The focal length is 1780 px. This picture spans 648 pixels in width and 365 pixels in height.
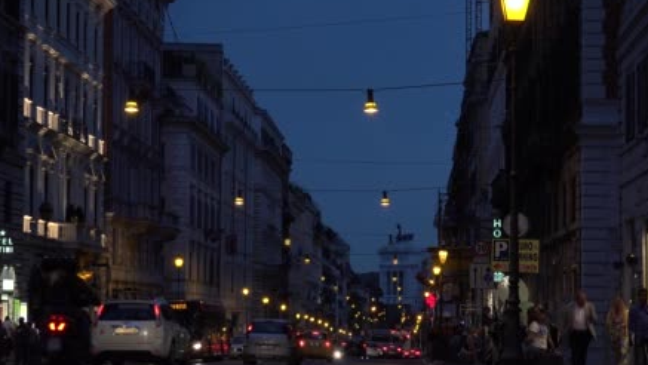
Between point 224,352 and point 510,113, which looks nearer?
point 510,113

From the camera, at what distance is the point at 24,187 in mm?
65683

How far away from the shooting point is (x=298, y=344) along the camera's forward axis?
182 ft

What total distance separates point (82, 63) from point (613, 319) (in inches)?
1738

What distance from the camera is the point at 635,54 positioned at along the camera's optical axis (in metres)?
40.2

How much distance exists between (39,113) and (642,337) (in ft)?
131

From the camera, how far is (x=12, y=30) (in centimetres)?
6101

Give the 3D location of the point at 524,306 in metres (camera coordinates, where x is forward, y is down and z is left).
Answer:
(55.39, 3.85, -6.22)

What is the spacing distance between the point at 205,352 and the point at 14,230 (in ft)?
27.4

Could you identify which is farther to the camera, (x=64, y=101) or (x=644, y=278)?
(x=64, y=101)

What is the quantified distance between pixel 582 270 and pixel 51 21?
3076cm

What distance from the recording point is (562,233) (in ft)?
168

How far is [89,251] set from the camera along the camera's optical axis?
75131 millimetres

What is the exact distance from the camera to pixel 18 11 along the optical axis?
61.9m

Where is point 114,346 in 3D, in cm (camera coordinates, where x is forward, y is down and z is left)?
(4066, 375, 478)

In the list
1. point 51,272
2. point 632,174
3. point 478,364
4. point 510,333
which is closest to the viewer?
point 510,333

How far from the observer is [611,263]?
45.5m

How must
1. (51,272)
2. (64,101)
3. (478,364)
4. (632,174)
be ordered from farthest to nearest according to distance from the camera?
(64,101) > (478,364) > (632,174) > (51,272)

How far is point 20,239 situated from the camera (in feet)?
207

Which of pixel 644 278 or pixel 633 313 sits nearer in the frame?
pixel 633 313

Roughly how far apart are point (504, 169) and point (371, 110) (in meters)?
12.5

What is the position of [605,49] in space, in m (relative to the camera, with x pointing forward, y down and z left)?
(44.56, -3.31, -7.03)

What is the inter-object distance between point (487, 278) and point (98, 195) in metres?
34.4
